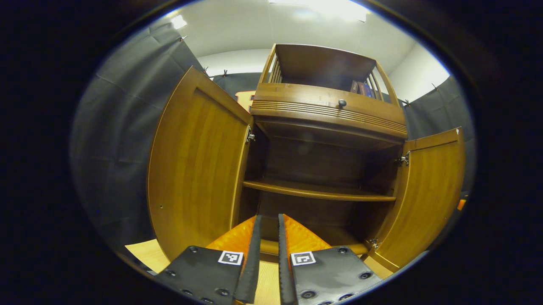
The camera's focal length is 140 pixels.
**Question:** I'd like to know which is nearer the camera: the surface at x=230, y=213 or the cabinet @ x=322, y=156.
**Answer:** The surface at x=230, y=213

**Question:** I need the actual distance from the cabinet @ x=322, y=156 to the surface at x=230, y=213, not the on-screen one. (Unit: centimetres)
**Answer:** 56.2 centimetres

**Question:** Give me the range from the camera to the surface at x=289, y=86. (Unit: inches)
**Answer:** 16.2 inches

